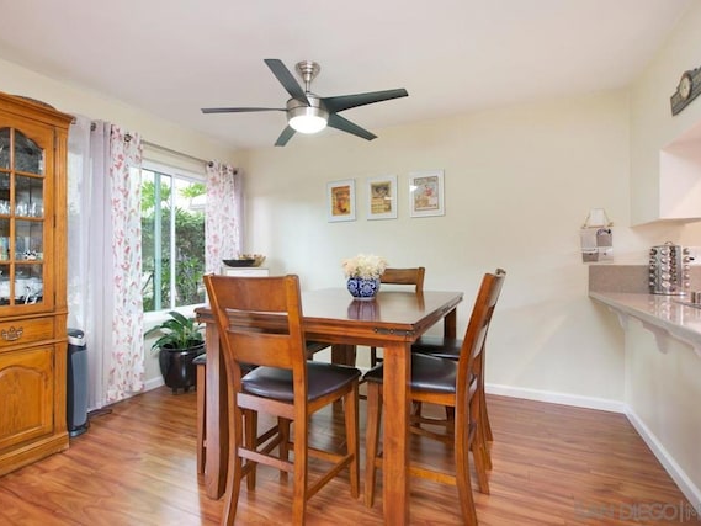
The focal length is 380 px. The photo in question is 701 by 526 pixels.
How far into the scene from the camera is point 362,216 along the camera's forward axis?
12.1 ft

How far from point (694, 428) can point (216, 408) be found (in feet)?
7.18

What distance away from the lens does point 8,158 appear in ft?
6.53

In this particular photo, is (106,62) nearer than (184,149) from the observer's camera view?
Yes

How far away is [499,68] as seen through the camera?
2500 mm

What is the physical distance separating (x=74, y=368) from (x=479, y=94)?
11.0ft

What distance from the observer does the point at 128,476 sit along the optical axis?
191cm

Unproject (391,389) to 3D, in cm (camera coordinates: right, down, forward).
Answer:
(15, 48, 143)

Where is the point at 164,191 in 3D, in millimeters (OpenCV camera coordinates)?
(-1752, -672, 3514)

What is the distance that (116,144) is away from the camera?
2.83 metres

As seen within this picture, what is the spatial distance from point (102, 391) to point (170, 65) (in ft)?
7.67

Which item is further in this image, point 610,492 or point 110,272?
point 110,272

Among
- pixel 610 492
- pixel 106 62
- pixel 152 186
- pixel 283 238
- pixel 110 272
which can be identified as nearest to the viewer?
pixel 610 492

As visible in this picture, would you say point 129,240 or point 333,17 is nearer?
point 333,17

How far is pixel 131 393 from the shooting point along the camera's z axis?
3.02 meters

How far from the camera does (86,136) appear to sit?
2.64 meters

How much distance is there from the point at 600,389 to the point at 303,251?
2790 mm

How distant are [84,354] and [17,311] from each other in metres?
0.50

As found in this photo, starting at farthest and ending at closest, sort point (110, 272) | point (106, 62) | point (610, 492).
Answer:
point (110, 272), point (106, 62), point (610, 492)

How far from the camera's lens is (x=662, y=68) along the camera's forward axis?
7.46 feet

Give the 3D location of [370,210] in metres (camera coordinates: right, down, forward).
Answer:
(0.18, -0.51, 3.64)

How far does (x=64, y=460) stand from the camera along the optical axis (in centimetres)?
206

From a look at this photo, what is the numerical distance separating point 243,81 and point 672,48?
8.36ft
